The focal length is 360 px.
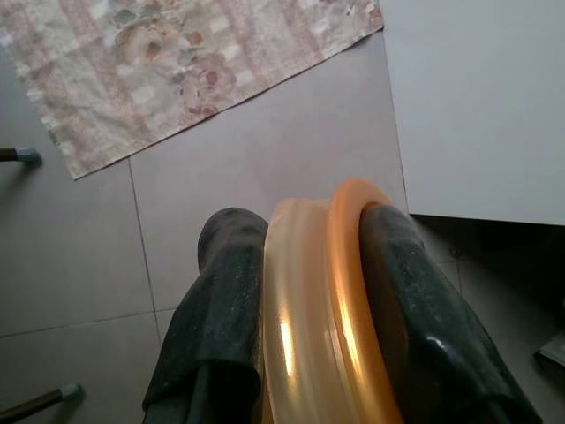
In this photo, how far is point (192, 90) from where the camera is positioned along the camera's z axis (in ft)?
2.082

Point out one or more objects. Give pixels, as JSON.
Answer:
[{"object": "grey tiled floor", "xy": [87, 257]}]

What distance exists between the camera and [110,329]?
2.106 feet

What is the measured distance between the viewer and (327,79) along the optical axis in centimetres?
65.6

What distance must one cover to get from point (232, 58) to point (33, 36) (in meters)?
0.340

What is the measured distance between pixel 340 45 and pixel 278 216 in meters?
0.647

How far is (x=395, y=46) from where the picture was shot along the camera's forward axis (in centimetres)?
62.7

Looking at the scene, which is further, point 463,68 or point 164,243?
point 164,243

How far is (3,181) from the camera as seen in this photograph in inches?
24.39

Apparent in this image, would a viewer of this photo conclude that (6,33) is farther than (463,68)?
Yes

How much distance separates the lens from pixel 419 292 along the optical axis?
0.062 m

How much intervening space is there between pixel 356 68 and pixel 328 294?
66.4 cm

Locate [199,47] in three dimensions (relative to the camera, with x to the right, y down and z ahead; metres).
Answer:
(-0.152, -0.294, 0.631)

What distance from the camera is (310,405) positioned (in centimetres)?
6.1

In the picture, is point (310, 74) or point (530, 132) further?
point (310, 74)

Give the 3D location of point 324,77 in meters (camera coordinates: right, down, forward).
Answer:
(0.071, -0.249, 0.655)

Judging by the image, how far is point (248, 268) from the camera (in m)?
0.069

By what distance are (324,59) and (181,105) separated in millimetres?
273
